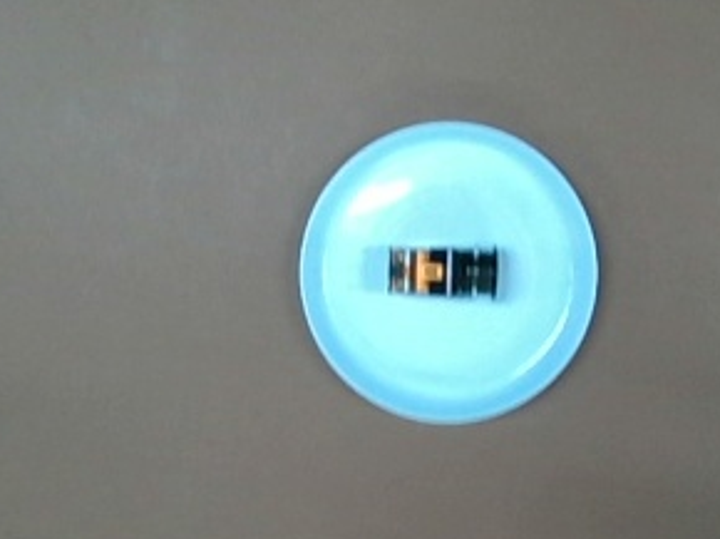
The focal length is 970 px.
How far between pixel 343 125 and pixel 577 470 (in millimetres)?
267

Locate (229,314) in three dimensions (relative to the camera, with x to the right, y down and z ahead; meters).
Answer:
(-0.084, 0.030, 0.635)

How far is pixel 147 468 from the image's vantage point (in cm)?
64.6

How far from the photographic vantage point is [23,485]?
659 millimetres

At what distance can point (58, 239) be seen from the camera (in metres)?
0.65

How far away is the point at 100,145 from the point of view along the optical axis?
64.4cm

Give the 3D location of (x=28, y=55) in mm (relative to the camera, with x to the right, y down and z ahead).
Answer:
(-211, -136, 649)

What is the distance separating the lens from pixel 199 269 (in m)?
0.64

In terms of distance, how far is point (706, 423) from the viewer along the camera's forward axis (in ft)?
1.94

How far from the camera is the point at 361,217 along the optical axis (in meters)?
0.61

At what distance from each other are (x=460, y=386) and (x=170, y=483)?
8.08 inches

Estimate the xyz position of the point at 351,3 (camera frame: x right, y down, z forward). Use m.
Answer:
(-0.004, -0.165, 0.618)

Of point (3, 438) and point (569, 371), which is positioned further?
point (3, 438)

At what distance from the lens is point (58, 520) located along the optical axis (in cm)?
65.6

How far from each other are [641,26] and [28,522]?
51.6 cm

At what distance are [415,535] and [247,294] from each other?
0.19 m

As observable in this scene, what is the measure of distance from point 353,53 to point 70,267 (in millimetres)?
231

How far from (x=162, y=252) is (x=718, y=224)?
35.5 centimetres

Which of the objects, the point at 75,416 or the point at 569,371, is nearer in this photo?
the point at 569,371

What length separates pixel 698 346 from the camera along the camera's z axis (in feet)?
1.94
